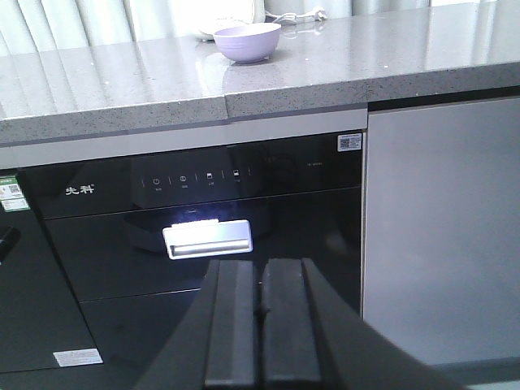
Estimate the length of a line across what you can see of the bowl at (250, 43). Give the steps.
Physical size: about 11.8 cm
Endpoints: (218, 49), (279, 38)
Size in the image = sqrt((279 - 218)^2 + (49 - 38)^2) = 62 px
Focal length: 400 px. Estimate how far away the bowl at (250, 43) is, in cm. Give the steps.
Distance from the camera = focal length * physical size / size in the image = 400 * 11.8 / 62 = 76.1 cm
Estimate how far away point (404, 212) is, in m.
0.750
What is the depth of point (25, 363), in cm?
92.7
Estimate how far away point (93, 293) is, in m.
0.835
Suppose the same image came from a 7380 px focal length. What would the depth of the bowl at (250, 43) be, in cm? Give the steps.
Distance from the camera = focal length * physical size / size in the image = 7380 * 11.8 / 62 = 1404.6 cm
